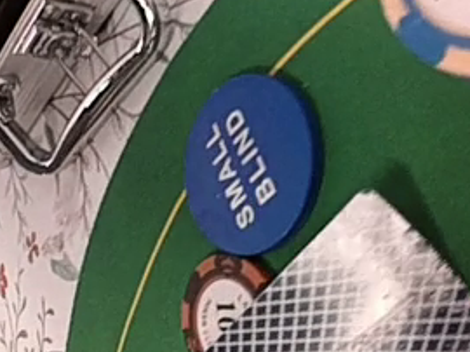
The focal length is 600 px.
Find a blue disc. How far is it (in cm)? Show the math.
Pixel: (253, 147)
Edges: (255, 75), (255, 255)
Apparent size = 255 - 75 = 180 px
True size: about 4.7 cm
Depth = focal length * true size / apparent size = 600 * 4.7 / 180 = 15.7 cm
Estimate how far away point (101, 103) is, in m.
0.203
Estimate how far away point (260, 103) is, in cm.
15.4
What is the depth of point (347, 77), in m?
0.140
